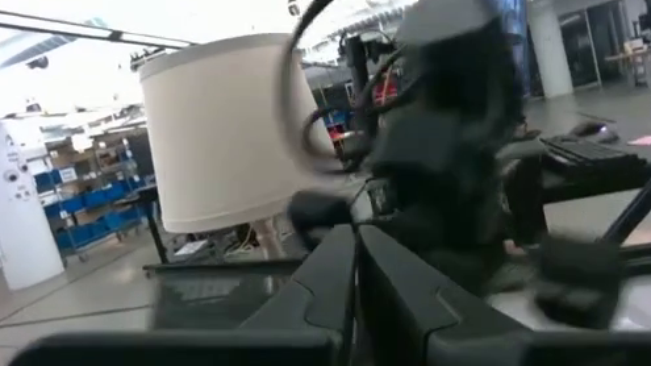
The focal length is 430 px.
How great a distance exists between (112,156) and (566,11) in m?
5.425

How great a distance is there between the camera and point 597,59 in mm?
4651

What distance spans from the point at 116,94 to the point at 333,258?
5467 millimetres

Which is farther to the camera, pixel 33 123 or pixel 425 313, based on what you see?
pixel 33 123

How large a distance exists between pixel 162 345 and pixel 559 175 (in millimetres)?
1129

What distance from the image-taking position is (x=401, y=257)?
8.5 cm

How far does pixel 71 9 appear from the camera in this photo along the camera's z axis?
3.668 metres

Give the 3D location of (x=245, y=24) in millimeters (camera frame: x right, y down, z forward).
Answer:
(-866, -1708, 4508)

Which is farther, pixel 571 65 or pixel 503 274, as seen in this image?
pixel 571 65

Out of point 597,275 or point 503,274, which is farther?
point 503,274

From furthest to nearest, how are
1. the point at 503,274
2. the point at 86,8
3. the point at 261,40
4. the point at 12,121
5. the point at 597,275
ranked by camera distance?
the point at 12,121 → the point at 86,8 → the point at 261,40 → the point at 503,274 → the point at 597,275

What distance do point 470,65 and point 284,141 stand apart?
0.285m

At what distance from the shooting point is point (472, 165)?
22.1cm

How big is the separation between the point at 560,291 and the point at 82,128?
5.522 m

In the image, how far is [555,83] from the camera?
4.774 m

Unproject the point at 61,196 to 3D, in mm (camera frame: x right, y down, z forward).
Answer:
(-3060, 160, 4839)

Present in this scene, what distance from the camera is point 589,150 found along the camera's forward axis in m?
1.040

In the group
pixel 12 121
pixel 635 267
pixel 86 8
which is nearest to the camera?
pixel 635 267

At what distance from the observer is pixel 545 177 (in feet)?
3.406

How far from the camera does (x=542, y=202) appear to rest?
102.8 cm

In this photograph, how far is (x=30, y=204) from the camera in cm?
462.5

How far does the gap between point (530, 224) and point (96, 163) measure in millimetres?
5100

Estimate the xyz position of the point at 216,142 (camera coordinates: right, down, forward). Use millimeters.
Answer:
(-121, -45, 468)
